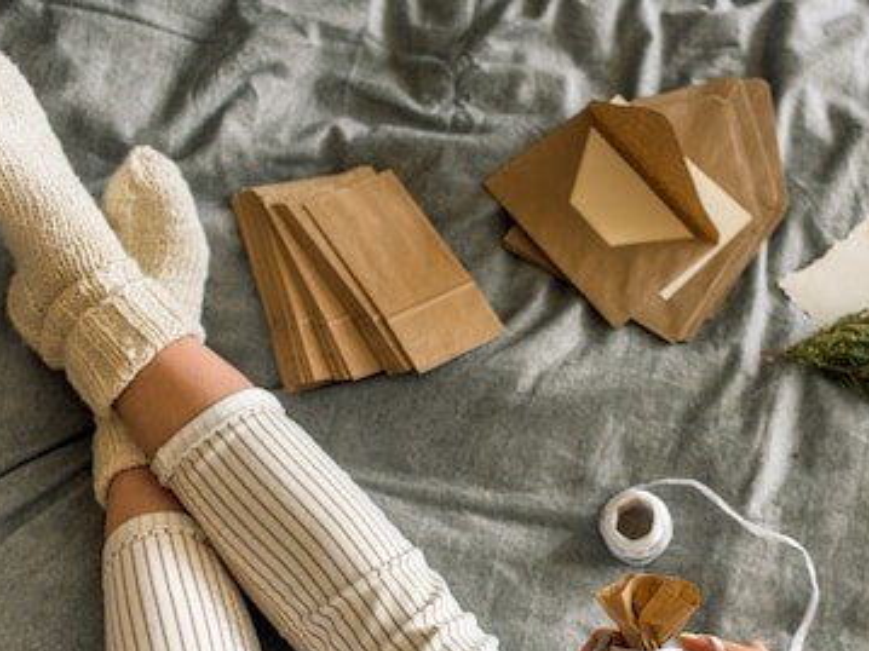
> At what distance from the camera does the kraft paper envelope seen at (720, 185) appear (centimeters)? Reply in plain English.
The estimated depth of the kraft paper envelope seen at (720, 185) from the camera is 123.9 cm.
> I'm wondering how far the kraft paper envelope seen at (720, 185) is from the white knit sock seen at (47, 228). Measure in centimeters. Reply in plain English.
The real-world distance between the white knit sock seen at (47, 228) and the kraft paper envelope seen at (720, 185) is approximately 49.0 cm.
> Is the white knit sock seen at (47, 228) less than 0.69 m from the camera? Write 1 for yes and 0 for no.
0
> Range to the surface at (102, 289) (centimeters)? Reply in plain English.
The surface at (102, 289) lies at roughly 110.5 cm from the camera.
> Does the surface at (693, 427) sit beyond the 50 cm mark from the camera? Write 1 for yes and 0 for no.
1
